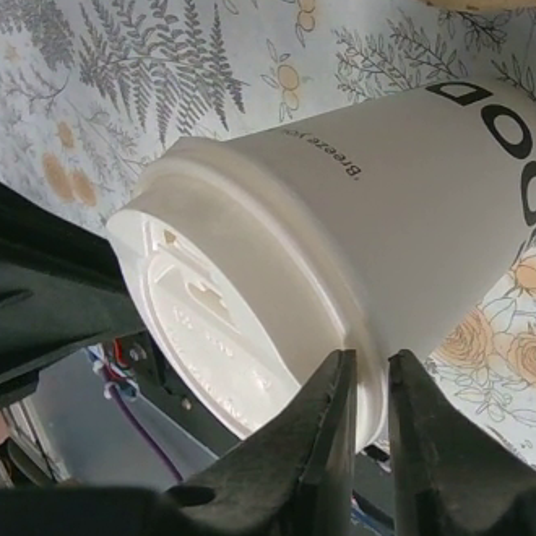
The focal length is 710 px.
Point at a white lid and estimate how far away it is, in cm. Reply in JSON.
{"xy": [246, 311], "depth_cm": 14.8}
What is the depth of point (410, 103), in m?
0.205
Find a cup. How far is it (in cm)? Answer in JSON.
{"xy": [319, 234], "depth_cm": 14.6}
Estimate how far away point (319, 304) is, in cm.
14.7
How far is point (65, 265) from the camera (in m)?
0.203
